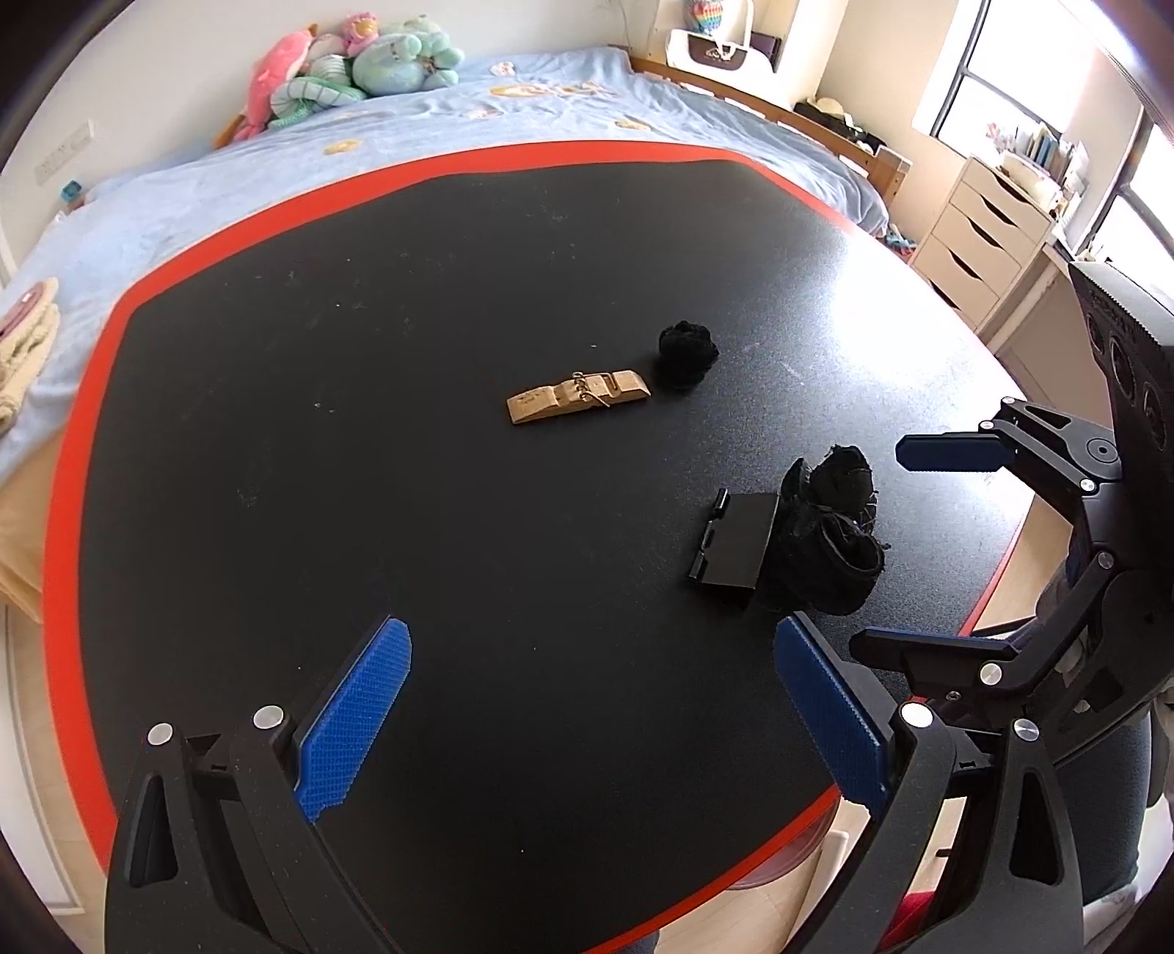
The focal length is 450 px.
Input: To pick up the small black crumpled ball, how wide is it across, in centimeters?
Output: approximately 2.6 centimetres
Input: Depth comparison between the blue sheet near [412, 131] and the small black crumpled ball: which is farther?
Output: the blue sheet
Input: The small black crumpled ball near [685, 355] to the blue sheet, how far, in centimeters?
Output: approximately 73.6 centimetres
